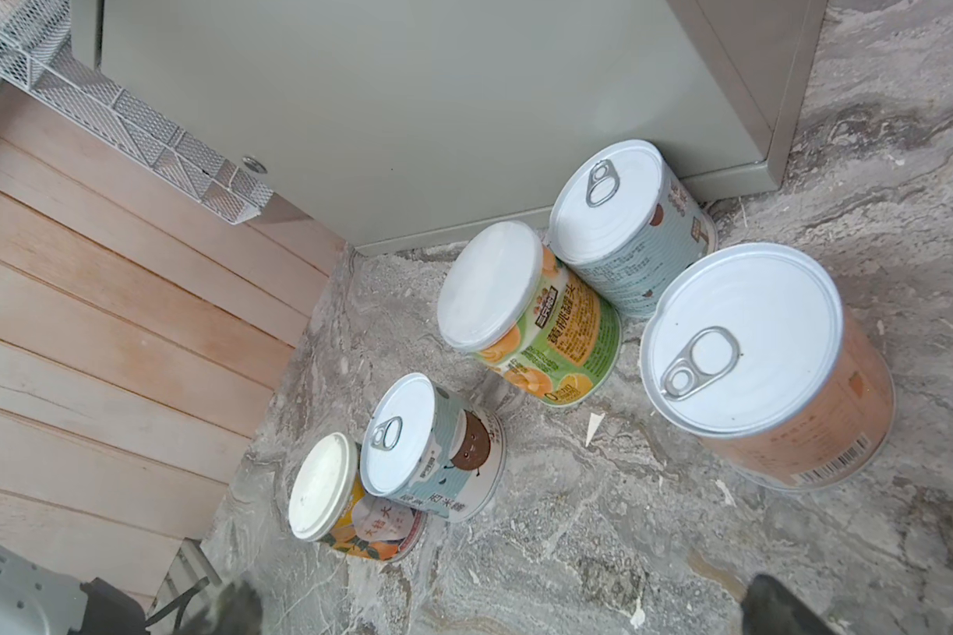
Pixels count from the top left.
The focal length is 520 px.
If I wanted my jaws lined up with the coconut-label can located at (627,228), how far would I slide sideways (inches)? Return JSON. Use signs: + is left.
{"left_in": -2.8}

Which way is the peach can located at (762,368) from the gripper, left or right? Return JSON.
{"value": "right"}

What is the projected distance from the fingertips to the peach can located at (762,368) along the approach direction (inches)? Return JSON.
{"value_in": 3.6}

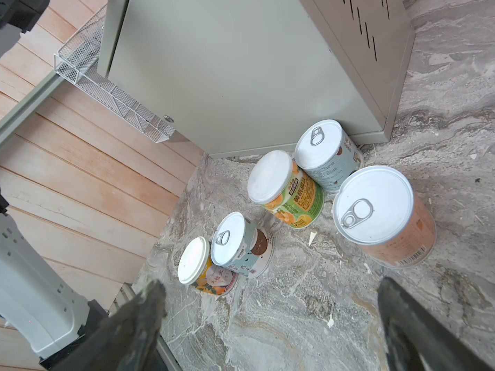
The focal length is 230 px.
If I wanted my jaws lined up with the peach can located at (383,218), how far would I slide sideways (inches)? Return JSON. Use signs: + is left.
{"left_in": -4.0}

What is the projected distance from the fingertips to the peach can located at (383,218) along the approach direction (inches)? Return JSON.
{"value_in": 3.8}

